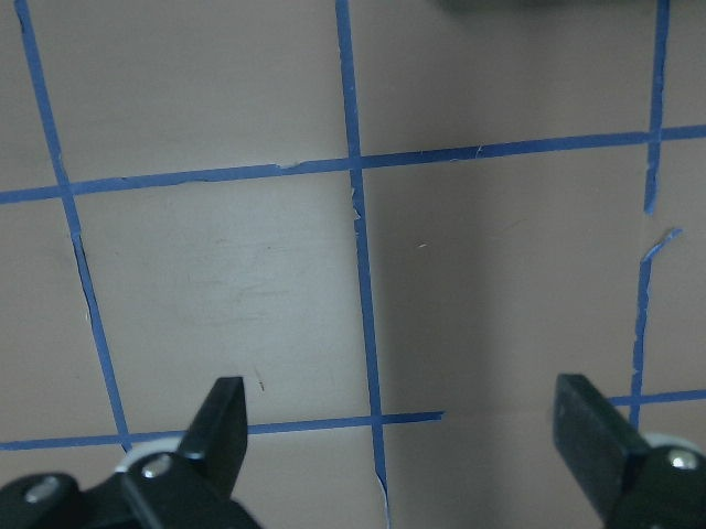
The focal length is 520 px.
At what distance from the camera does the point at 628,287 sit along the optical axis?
0.446 metres

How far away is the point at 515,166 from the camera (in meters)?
0.418

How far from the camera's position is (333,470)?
0.499 meters

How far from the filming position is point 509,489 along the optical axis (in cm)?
50.5

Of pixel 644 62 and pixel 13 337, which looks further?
pixel 13 337

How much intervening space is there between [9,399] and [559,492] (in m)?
0.533

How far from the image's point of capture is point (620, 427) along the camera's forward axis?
0.113 metres

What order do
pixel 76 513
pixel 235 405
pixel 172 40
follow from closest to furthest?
pixel 76 513 → pixel 235 405 → pixel 172 40

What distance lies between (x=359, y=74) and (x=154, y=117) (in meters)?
0.164

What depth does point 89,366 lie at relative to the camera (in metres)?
0.468

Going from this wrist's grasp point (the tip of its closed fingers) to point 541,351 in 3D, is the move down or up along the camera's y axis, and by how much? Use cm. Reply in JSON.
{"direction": "down", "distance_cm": 4.1}

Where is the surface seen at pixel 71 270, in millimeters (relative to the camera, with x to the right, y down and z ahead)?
(-250, 7, 442)

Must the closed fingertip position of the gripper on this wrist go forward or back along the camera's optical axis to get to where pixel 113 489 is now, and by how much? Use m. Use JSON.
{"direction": "back", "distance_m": 0.061}

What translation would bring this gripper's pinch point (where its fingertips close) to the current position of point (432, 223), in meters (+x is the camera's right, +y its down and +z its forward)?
(0.048, -0.072, 0.272)

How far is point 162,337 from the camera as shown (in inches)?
18.07

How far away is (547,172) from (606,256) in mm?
91

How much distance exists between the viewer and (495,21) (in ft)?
1.272

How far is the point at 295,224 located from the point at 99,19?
212 mm

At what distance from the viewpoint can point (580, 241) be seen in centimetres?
43.5

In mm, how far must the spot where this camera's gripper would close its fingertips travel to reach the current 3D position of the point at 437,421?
348

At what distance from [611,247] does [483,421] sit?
0.639ft

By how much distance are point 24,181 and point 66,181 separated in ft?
0.114

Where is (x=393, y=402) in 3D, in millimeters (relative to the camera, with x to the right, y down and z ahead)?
(29, 130, 478)

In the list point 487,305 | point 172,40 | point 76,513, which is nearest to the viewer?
point 76,513

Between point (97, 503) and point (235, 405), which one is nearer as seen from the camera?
point (97, 503)

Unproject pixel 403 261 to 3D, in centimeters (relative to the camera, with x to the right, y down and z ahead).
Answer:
(3.5, -0.1, 44.0)

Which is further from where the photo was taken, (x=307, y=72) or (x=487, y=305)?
(x=487, y=305)
